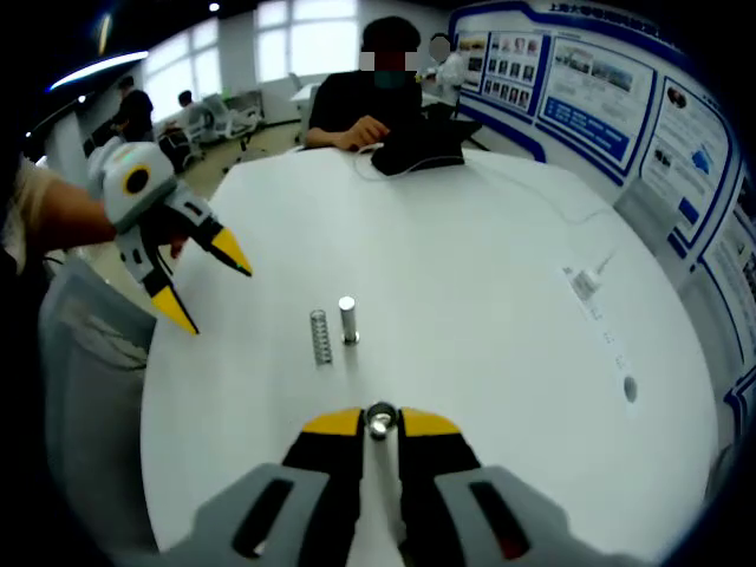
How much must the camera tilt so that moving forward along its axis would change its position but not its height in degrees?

Roughly 50 degrees.

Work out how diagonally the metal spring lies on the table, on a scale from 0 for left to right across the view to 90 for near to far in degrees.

Roughly 76 degrees.

